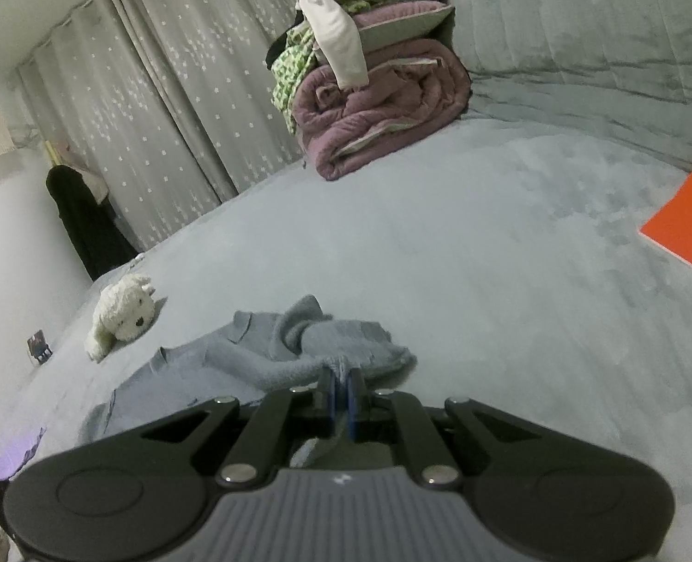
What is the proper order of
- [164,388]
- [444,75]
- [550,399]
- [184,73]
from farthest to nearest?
1. [184,73]
2. [444,75]
3. [164,388]
4. [550,399]

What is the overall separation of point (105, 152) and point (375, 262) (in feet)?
8.205

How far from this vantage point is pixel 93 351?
589 mm

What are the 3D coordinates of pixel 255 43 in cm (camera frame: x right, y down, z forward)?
(-60.0, -161.5, 182.9)

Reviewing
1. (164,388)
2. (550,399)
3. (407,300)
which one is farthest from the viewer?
(164,388)

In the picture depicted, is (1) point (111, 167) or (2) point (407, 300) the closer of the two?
(2) point (407, 300)

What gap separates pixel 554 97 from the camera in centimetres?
47.3

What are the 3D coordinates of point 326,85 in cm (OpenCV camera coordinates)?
(-4.9, -51.2, 78.2)

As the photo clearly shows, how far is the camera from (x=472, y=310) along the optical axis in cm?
27.3

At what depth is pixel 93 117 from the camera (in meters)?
1.758

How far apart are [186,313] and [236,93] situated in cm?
197.7

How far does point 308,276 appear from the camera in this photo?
465 mm

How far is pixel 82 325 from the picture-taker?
1.002 m

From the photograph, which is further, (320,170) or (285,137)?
(285,137)

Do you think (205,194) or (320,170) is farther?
(205,194)

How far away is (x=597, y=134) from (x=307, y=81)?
700mm

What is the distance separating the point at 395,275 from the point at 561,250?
0.179 metres

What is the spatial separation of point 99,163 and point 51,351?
1591mm

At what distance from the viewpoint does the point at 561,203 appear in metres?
0.324

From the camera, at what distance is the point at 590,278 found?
9.02 inches

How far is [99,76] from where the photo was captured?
5.358 ft

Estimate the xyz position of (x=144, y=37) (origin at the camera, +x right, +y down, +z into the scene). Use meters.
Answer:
(-1.388, -1.714, 1.588)

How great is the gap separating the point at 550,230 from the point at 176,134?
7.806 ft
